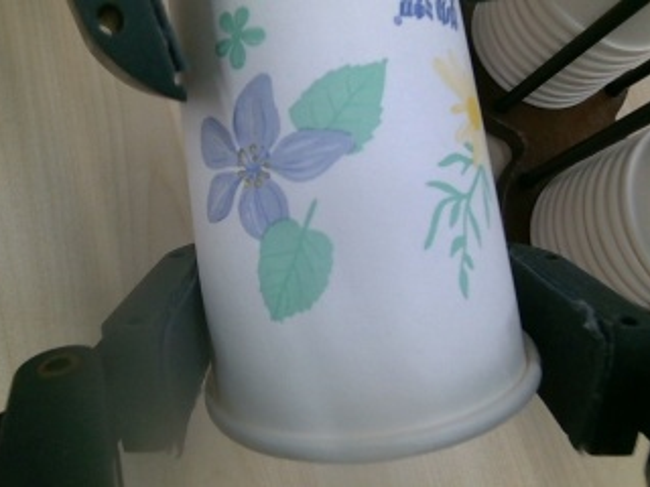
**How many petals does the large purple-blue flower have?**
Five petals.

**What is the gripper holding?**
It is holding a white cup with a printed floral pattern.

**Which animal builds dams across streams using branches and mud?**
Beavers build dams from branches and mud.

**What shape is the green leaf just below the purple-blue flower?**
It is a broad, rounded oval with slightly jagged edges.

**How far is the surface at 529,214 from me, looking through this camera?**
199 mm

